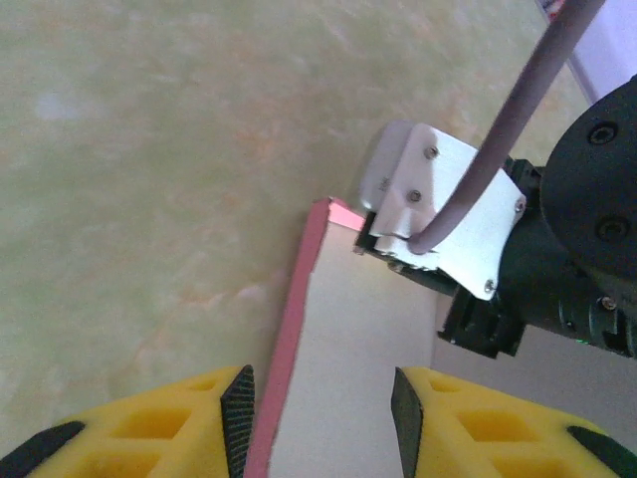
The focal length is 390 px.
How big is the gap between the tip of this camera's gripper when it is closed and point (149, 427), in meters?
0.041

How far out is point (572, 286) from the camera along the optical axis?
0.153m

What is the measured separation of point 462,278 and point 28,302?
204mm

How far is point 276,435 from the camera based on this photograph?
22.5cm

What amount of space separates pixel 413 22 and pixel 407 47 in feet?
0.126

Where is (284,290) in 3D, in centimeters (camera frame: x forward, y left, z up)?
(25.3, 2.2, -3.3)

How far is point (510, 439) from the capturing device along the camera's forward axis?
6.8cm

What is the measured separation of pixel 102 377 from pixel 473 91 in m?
0.422

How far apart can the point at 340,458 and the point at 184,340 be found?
12.2cm

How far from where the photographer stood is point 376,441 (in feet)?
0.838

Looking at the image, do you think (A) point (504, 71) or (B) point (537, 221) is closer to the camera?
(B) point (537, 221)

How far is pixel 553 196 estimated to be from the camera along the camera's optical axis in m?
0.100

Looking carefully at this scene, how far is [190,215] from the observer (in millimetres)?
236

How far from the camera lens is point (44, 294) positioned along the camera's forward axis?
0.627 ft

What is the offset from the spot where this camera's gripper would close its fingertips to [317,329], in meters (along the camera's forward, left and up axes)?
(0.161, 0.002, -0.029)

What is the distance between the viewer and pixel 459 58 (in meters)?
0.422

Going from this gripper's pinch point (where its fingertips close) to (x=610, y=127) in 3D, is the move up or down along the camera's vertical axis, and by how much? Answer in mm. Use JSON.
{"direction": "up", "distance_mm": 57}

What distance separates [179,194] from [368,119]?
0.175 m

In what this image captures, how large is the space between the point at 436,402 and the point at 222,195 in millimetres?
205

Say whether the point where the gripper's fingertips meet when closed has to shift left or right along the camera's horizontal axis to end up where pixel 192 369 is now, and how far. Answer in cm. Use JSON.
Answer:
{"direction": "left", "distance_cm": 7.0}

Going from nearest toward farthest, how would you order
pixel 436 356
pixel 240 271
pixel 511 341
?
pixel 511 341
pixel 240 271
pixel 436 356

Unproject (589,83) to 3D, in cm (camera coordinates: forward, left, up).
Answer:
(62.5, -43.8, 25.1)

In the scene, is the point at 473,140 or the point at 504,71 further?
the point at 504,71

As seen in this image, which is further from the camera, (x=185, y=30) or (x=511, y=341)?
(x=185, y=30)

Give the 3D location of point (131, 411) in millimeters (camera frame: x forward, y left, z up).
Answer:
(67, 32, -30)

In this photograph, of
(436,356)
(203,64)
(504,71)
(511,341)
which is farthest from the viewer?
(504,71)

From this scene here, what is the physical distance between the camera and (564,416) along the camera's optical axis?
65 millimetres
